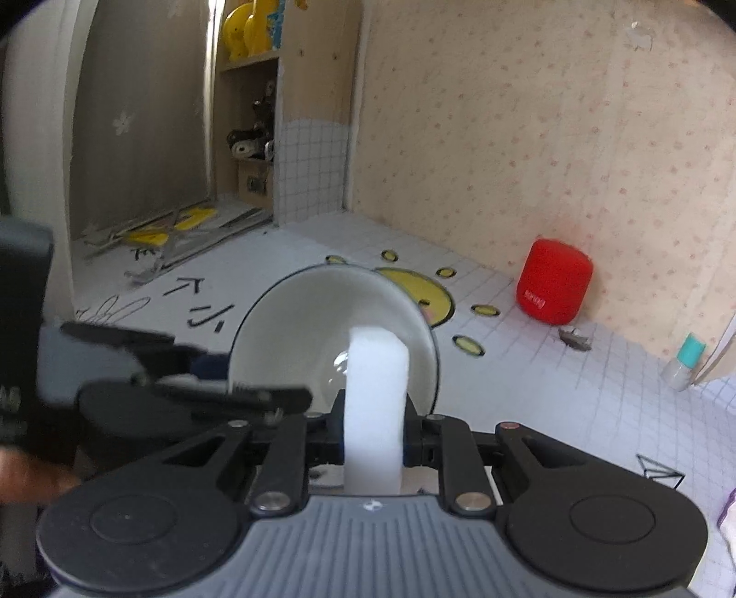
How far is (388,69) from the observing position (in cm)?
39.8

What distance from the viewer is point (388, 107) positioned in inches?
16.99

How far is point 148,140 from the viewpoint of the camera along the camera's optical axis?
0.427m

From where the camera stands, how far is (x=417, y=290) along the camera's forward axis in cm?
37.5

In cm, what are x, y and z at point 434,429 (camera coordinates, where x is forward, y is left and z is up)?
(9.6, -1.8, -3.2)

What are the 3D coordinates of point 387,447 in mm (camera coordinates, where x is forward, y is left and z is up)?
(93, -4, -37)

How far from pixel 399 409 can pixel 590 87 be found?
1.288 ft

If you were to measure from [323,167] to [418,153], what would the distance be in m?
0.153

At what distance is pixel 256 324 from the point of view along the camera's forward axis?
0.571 feet

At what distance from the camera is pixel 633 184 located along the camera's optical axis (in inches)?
10.68

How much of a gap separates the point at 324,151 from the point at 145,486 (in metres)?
0.522

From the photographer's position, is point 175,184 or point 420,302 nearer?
point 420,302

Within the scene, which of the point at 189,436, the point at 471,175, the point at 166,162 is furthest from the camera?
the point at 166,162

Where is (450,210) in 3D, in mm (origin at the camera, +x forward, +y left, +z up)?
(452, -108, 151)

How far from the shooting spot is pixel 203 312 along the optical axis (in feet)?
0.989

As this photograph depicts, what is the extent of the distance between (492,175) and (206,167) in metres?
0.507

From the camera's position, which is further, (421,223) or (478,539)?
(421,223)

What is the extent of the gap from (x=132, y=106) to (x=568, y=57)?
2.035 feet

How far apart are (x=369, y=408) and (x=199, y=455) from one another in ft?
0.158

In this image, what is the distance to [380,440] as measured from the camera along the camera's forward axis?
0.307 ft

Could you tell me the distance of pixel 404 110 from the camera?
1.371 ft

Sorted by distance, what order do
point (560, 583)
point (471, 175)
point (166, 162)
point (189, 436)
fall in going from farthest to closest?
point (166, 162)
point (471, 175)
point (189, 436)
point (560, 583)

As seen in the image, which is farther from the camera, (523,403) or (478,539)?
(523,403)
